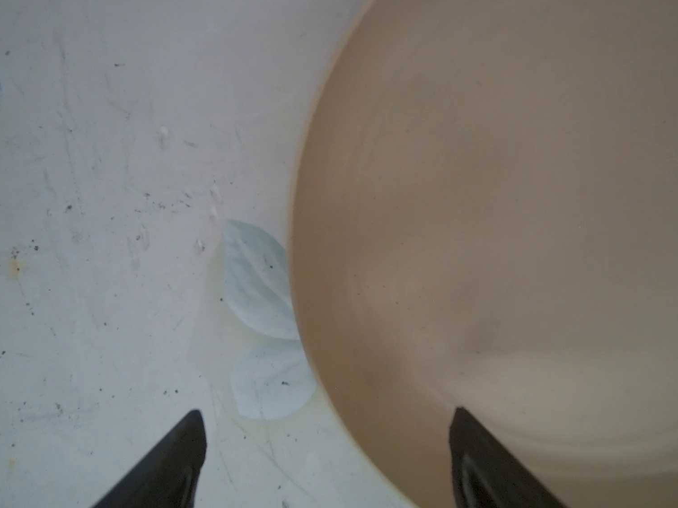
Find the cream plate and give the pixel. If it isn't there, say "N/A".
x=534, y=203
